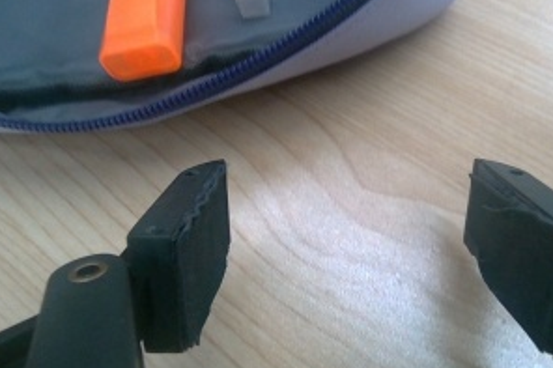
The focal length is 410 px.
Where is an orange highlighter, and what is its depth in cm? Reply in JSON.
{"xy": [144, 23], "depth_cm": 12.3}
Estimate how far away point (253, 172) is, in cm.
12.9
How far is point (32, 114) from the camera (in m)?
0.132
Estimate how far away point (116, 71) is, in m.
0.126
